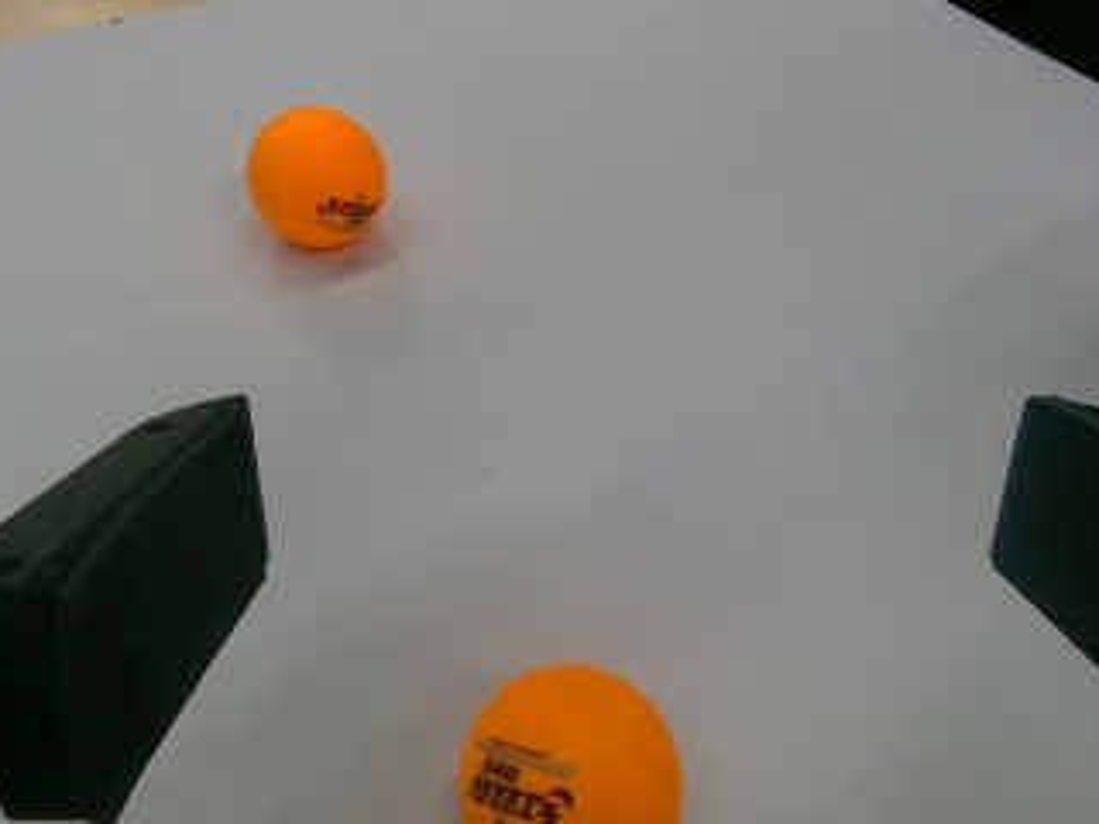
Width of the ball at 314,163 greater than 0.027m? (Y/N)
Y.
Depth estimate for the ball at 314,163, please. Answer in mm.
Roughly 208mm from the viewpoint.
